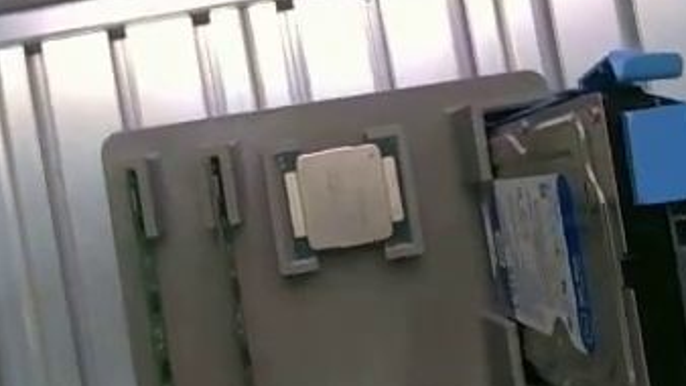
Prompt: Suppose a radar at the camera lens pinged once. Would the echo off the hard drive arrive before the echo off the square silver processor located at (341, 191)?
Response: yes

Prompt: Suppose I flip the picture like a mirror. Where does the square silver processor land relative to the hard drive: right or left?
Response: right

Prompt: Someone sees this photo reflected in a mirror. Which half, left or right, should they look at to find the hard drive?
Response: left

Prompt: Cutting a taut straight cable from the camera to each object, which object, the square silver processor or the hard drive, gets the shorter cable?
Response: the hard drive

